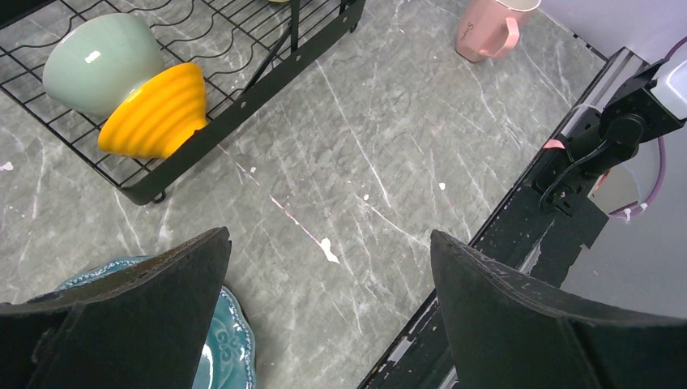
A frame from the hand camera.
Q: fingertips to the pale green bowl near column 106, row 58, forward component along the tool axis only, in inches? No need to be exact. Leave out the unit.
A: 8
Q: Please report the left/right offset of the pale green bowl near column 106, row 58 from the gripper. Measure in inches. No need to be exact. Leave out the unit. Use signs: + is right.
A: -8
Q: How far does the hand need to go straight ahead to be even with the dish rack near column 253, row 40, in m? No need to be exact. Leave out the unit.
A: 0.38
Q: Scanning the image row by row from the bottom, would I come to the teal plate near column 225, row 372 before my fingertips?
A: yes
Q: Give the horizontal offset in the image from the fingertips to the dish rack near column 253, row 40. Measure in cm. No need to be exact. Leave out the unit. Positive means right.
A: -12
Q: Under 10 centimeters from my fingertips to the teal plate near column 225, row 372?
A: no
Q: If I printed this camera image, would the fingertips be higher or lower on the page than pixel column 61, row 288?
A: higher
